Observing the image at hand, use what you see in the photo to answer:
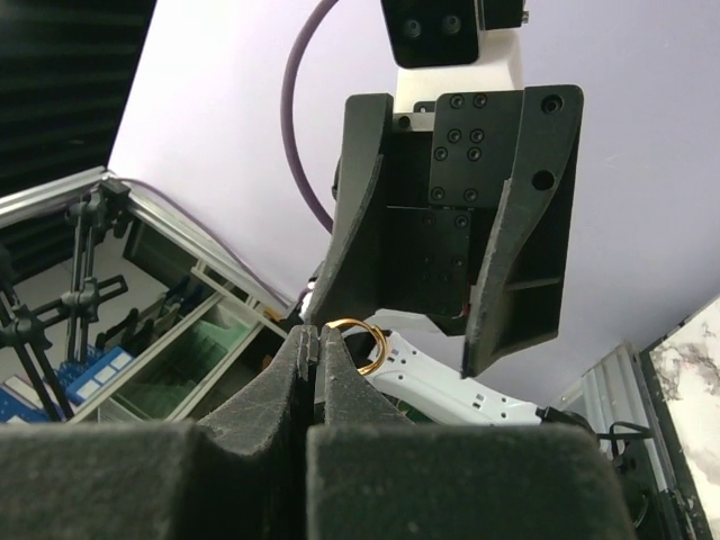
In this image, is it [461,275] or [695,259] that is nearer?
[461,275]

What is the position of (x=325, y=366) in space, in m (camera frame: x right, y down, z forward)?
(-0.007, 0.021, 0.105)

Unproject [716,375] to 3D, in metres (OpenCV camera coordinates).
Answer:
(0.403, 0.120, 0.566)

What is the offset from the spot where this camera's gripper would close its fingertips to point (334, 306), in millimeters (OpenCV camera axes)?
(2, -6, 35)

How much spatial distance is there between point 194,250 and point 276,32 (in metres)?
0.414

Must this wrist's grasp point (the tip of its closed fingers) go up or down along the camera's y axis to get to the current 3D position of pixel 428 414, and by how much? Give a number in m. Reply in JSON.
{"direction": "down", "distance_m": 0.141}

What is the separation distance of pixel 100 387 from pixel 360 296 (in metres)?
2.332

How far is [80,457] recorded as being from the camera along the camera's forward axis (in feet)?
0.103

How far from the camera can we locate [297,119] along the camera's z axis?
0.755 meters

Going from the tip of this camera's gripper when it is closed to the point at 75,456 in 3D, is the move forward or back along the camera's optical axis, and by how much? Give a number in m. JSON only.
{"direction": "back", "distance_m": 0.117}

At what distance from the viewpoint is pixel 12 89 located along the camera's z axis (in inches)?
86.33

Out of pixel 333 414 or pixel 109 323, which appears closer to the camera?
pixel 333 414

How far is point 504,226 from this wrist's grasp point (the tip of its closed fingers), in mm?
75

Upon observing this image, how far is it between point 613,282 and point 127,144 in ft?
2.780

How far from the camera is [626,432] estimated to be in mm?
635

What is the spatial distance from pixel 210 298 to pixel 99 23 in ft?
5.125

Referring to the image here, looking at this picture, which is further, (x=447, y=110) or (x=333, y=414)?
(x=447, y=110)

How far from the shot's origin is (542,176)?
0.609 ft

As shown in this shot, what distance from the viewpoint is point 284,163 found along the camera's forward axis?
2.594ft

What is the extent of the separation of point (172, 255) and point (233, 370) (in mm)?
950

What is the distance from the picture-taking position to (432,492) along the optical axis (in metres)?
0.031

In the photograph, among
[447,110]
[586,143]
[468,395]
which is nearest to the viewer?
[447,110]

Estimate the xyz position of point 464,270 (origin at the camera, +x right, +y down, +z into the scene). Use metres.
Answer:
(0.047, 0.000, 0.223)

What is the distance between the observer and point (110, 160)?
90.3 centimetres

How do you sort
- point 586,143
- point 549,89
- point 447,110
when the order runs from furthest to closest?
1. point 586,143
2. point 447,110
3. point 549,89

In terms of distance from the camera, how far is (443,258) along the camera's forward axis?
0.226 m

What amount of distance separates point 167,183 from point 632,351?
32.53 inches
